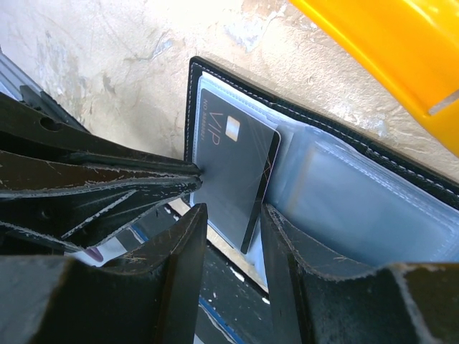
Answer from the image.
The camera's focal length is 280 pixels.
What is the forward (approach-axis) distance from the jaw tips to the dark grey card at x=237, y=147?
22 millimetres
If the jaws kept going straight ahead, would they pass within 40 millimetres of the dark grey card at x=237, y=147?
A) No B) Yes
B
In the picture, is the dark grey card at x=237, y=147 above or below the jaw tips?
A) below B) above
B
